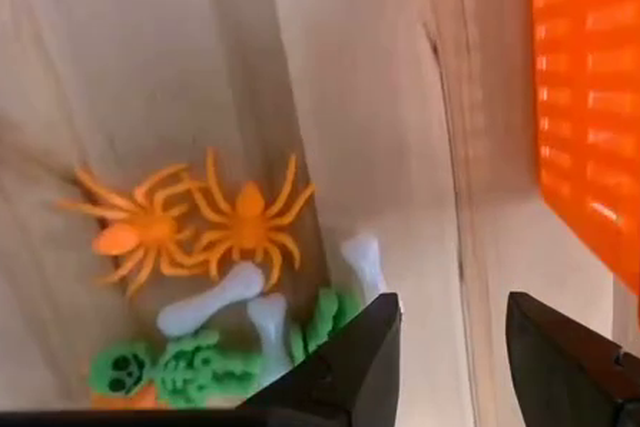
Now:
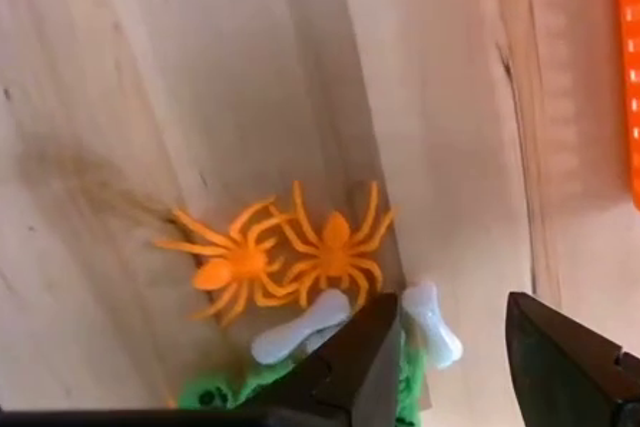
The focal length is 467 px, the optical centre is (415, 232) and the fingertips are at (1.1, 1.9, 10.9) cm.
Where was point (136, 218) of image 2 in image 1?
[33, 176]
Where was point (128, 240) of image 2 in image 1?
[24, 197]
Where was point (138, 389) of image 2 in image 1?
[36, 356]
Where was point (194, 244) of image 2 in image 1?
[96, 206]
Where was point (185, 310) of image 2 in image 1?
[87, 275]
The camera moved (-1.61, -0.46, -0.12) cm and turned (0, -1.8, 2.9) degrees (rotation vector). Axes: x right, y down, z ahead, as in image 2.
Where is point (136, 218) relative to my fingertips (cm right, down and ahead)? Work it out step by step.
Same point in image 1: (33, 176)
Lens distortion: small
With the camera's turn undone = (33, 176) rotated by (0, 1.8, -2.9) degrees = (55, 196)
Shift in x = 55 − 136 = -81 px
Pixels from centre = 55 − 415 = -360 px
Depth = (focal length × move right − pixels from centre × move ahead) / shift = (467 × (-1.61) − (-360) × (-0.12)) / (-81) = (-751.87 − 43.2) / (-81) = -795.07 / (-81) = 9.8 cm
Right of the camera = (x − centre x) × depth / focal length = (136 − 415) × 9.8 / 467 = -5.9 cm
Down from the camera = (y − centre y) × depth / focal length = (218 − 232) × 9.8 / 467 = -0.3 cm
Offset = (right, down, depth) − fingertips = (-5.9, -0.3, 9.8) − (1.1, 1.9, 10.9) = (-7.0, -2.2, -1.1) cm
Between the fingers? no
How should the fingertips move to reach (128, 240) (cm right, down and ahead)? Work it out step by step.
Same point in image 1: (24, 197)
Lens distortion: small
With the camera's turn undone = (24, 197) rotated by (0, 1.8, -2.9) degrees = (47, 217)
Shift in x = 47 − 128 = -81 px
Pixels from centre = 47 − 415 = -368 px
Depth = (focal length × move right − pixels from centre × move ahead) / shift = (467 × (-1.61) − (-368) × (-0.12)) / (-81) = (-751.87 − 44.16) / (-81) = -796.03 / (-81) = 9.8 cm
Right of the camera = (x − centre x) × depth / focal length = (128 − 415) × 9.8 / 467 = -6.0 cm
Down from the camera = (y − centre y) × depth / focal length = (240 − 232) × 9.8 / 467 = 0.2 cm
Offset = (right, down, depth) − fingertips = (-6.0, 0.2, 9.8) − (1.1, 1.9, 10.9) = (-7.1, -1.7, -1.1) cm
Between the fingers? no
